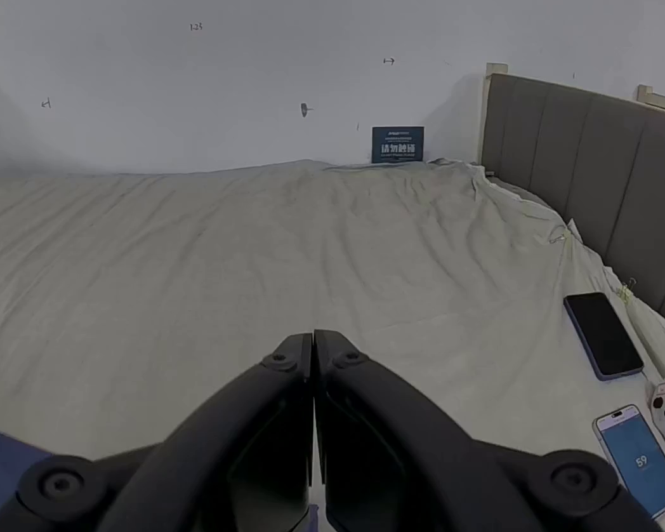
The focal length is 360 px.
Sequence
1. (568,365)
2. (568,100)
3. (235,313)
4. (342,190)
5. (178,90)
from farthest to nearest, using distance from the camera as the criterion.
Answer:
1. (178,90)
2. (342,190)
3. (568,100)
4. (235,313)
5. (568,365)

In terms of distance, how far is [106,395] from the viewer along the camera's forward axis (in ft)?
1.244

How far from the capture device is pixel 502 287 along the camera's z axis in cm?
54.7

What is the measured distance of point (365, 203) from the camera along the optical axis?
32.75 inches

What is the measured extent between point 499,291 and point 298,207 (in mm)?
477

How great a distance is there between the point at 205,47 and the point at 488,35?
93.5 cm

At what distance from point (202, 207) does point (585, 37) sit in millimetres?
1451

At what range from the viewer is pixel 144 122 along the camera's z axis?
103.2cm

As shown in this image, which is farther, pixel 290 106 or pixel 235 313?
pixel 290 106

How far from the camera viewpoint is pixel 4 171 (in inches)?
42.38

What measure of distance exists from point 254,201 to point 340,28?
1.969ft

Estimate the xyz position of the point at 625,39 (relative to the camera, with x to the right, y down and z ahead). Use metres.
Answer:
(1.226, -0.814, 0.933)

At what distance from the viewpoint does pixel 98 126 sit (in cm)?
102.5

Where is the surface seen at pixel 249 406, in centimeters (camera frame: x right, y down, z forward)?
(-1.7, 3.1, 7.5)

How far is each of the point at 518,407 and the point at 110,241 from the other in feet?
2.512

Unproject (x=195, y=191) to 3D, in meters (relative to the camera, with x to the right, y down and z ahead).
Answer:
(-0.372, -0.191, 0.917)

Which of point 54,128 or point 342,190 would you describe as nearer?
point 342,190

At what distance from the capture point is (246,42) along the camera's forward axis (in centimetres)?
92.4

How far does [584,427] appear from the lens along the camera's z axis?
33.4 cm

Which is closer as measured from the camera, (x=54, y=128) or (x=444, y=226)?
(x=444, y=226)

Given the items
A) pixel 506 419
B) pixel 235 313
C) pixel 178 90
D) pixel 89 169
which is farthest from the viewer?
pixel 89 169

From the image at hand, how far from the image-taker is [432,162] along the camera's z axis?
113.8 centimetres

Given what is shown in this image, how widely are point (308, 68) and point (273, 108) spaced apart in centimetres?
17.0
